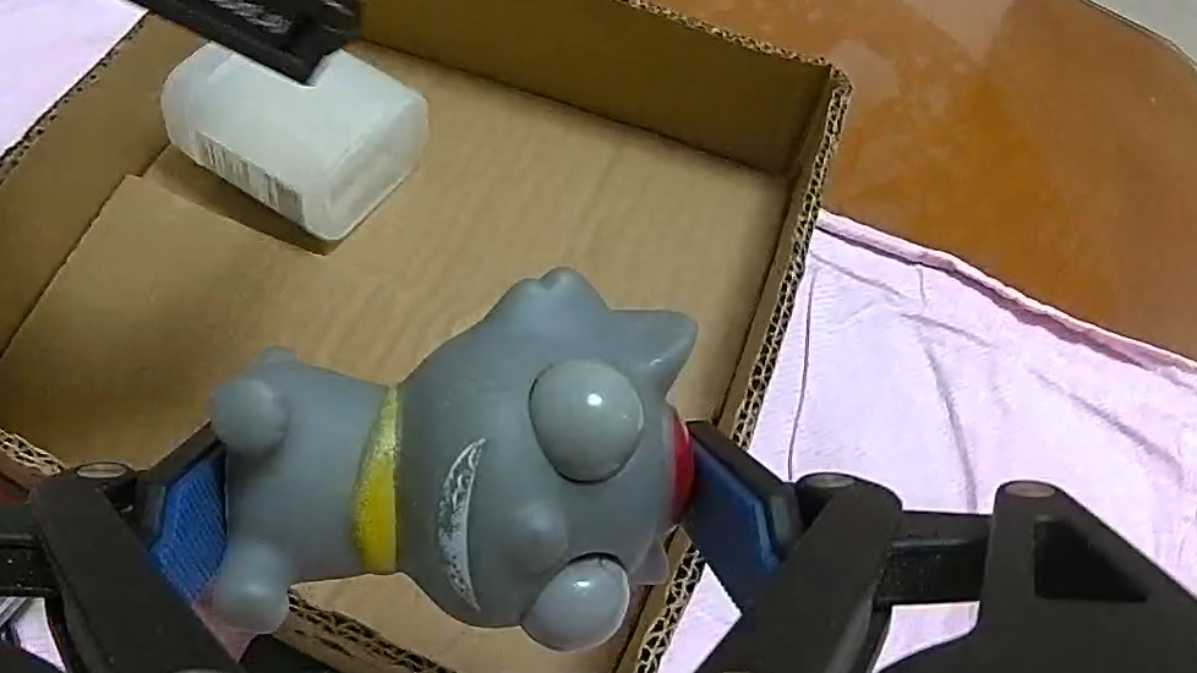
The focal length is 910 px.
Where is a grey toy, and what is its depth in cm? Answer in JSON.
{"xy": [524, 471], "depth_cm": 10.4}
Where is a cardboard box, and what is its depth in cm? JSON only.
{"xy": [69, 317], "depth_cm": 30.8}
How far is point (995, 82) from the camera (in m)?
0.417
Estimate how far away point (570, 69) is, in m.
0.363
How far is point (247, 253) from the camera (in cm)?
32.6
